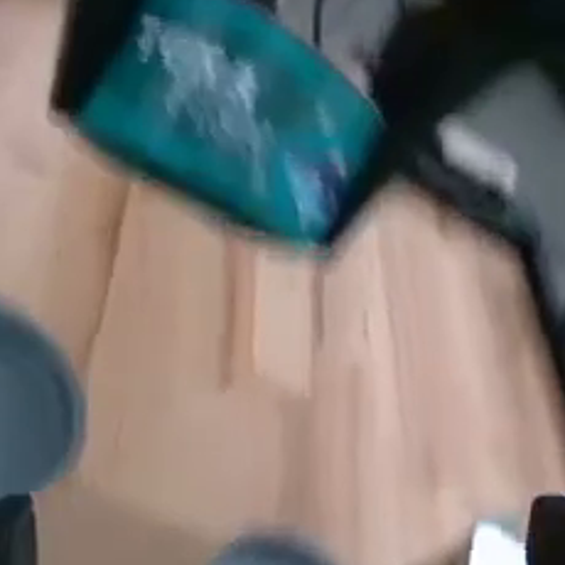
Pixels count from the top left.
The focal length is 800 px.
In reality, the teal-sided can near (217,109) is 35 mm wide.
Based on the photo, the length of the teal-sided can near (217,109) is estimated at 54 mm.
